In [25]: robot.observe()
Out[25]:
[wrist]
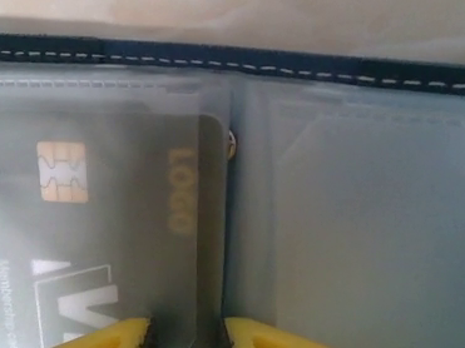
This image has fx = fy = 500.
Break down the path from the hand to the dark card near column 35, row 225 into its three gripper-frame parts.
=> Left by 2.8 centimeters / up by 2.2 centimeters / forward by 0.6 centimeters
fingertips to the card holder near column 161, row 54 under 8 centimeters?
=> Yep
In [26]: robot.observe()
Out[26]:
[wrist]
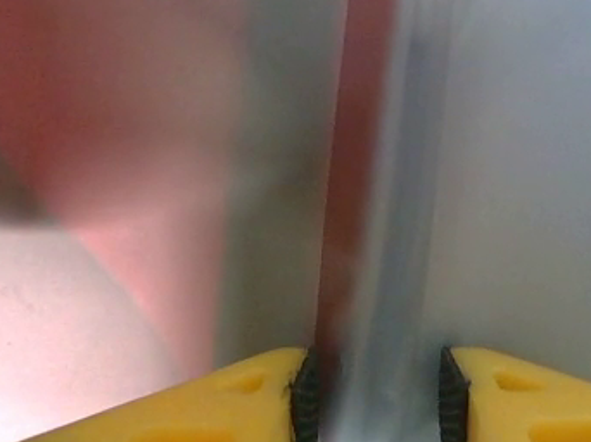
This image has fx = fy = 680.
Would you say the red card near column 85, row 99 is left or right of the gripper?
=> Left
